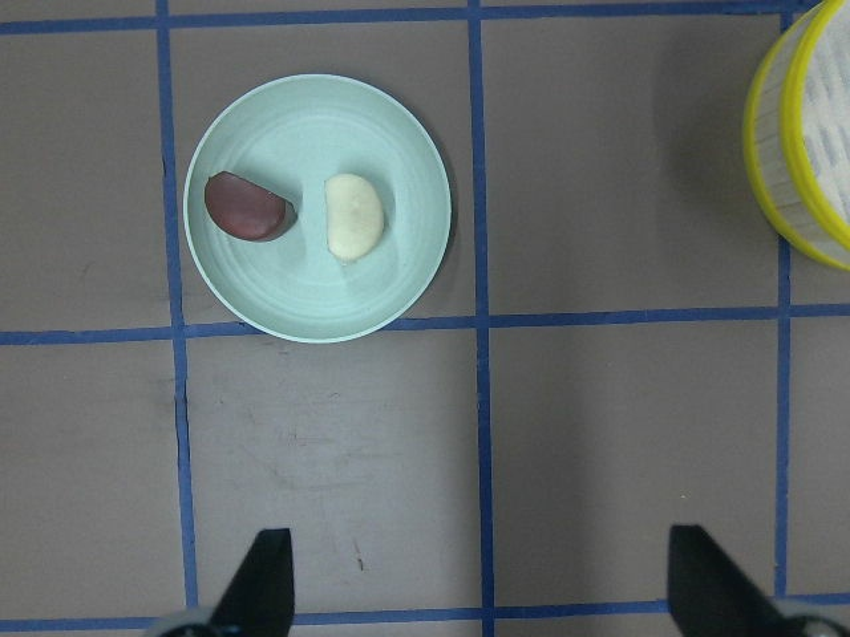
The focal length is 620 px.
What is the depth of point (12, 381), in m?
0.491
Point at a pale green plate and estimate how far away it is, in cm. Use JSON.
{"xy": [302, 129], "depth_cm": 47.6}
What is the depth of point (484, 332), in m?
0.492
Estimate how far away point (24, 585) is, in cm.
50.0
